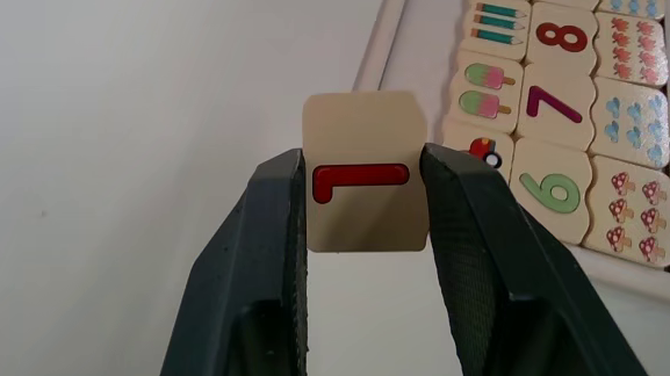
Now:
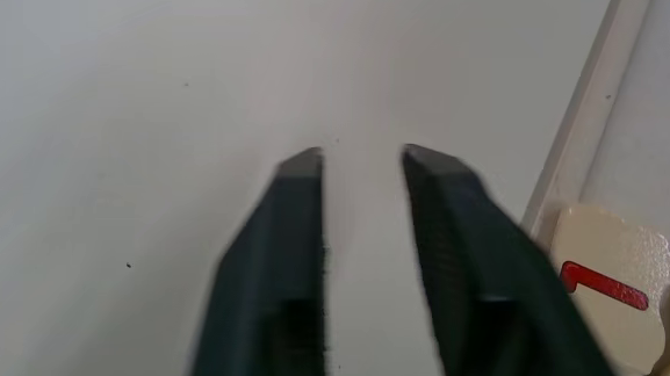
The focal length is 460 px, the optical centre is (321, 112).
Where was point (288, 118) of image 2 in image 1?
[158, 87]
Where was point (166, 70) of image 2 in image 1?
[51, 66]
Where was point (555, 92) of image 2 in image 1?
[353, 39]
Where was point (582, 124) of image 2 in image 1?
[372, 58]
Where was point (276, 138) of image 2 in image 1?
[150, 102]
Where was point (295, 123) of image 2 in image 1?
[164, 89]
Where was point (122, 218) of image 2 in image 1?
[26, 184]
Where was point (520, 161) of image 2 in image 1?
[331, 89]
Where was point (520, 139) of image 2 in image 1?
[331, 75]
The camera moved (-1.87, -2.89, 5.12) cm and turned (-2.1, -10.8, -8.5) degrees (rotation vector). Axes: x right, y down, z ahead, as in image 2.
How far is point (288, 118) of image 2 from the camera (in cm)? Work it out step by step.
Match in image 1: (158, 87)
Lens distortion: small
Without the rotation = (158, 87) rotated by (2.1, 10.8, 8.5) degrees = (256, 55)
Parallax in y = 55 − 118 = -63 px
Pixels from centre = 55 − 112 = -57 px
Depth = (focal length × move down − pixels from centre × move ahead) ÷ parallax = (460 × (-2.89) − (-57) × 5.12) ÷ (-63) = (-1329.4 − (-291.84)) ÷ (-63) = -1037.56 ÷ (-63) = 16.5 cm
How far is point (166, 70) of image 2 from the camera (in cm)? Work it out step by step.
Match in image 1: (51, 66)
Lens distortion: small
Without the rotation = (51, 66) rotated by (2.1, 10.8, 8.5) degrees = (166, 23)
Parallax in y = 23 − 70 = -47 px
Pixels from centre = 23 − 112 = -89 px
Depth = (focal length × move down − pixels from centre × move ahead) ÷ parallax = (460 × (-2.89) − (-89) × 5.12) ÷ (-47) = (-1329.4 − (-455.68)) ÷ (-47) = -873.72 ÷ (-47) = 18.6 cm
